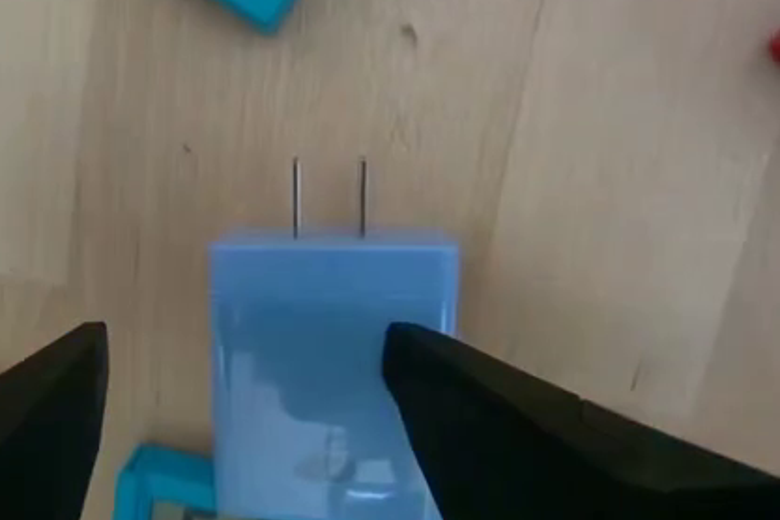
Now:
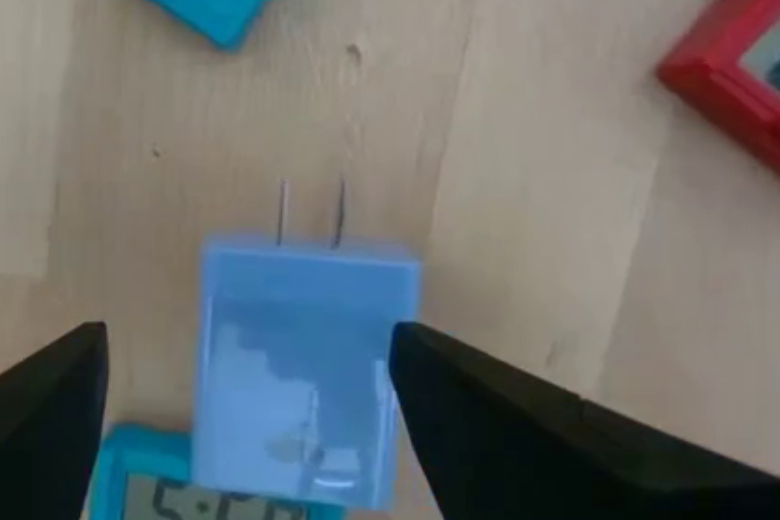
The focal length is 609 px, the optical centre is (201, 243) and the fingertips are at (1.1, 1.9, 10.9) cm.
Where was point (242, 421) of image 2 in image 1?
[266, 438]
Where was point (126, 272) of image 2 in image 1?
[152, 279]
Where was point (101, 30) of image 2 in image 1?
[126, 14]
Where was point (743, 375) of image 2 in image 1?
out of view
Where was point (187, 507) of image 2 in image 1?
out of view
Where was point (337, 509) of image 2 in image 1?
out of view
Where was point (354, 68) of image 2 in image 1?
[408, 51]
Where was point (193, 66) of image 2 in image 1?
[228, 51]
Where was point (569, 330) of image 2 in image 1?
[660, 347]
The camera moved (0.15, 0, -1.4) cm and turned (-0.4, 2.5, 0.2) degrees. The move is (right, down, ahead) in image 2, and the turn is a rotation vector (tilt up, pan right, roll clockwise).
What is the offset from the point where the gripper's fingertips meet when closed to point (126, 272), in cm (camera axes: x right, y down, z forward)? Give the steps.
Same point in image 1: (152, 279)
Lens distortion: small
With the camera's turn undone = (152, 279) rotated by (0.4, -2.5, -0.2) degrees = (125, 275)
Disparity in y = 275 - 272 = 3 px, too small to triangulate
Depth by eye ~ 15.0 cm
Right of the camera = (x - centre x) * depth / focal length = (126 - 201) * 15.0 / 609 = -1.8 cm
Down from the camera = (y - centre y) * depth / focal length = (272 - 243) * 15.0 / 609 = 0.7 cm
Offset = (right, down, depth) - fingertips = (-1.8, 0.7, 15.0) - (1.1, 1.9, 10.9) = (-2.9, -1.2, 4.1) cm
Between the fingers? no
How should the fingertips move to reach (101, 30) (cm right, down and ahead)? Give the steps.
Same point in image 1: (126, 14)
Lens distortion: small
With the camera's turn undone = (126, 14) rotated by (0.4, -2.5, -0.2) degrees = (98, 8)
Disparity in y = 8 - 30 = -22 px
Pixels from centre = 8 - 243 = -235 px
Depth = (focal length * move down - pixels from centre * move ahead) / disparity = (609 * 0 - (-235) * (-1.4)) / (-22) = (0 - 329) / (-22) = -329 / (-22) = 15.0 cm
Right of the camera = (x - centre x) * depth / focal length = (101 - 201) * 15.0 / 609 = -2.5 cm
Down from the camera = (y - centre y) * depth / focal length = (30 - 243) * 15.0 / 609 = -5.2 cm
Offset = (right, down, depth) - fingertips = (-2.5, -5.2, 15.0) - (1.1, 1.9, 10.9) = (-3.6, -7.1, 4.1) cm
Between the fingers? no
